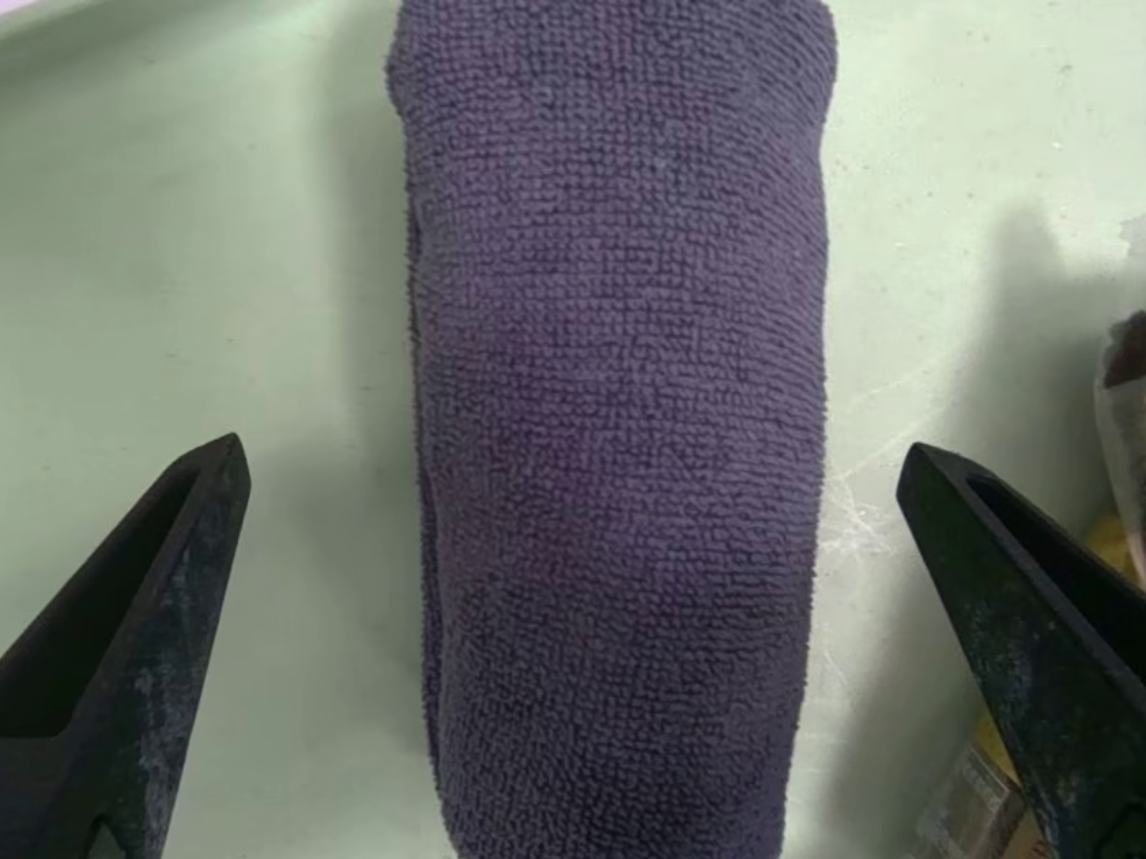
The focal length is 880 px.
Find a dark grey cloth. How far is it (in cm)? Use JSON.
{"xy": [613, 120], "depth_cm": 10.1}
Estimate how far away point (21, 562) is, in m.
0.15
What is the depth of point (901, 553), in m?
0.15
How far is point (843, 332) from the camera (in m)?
0.15
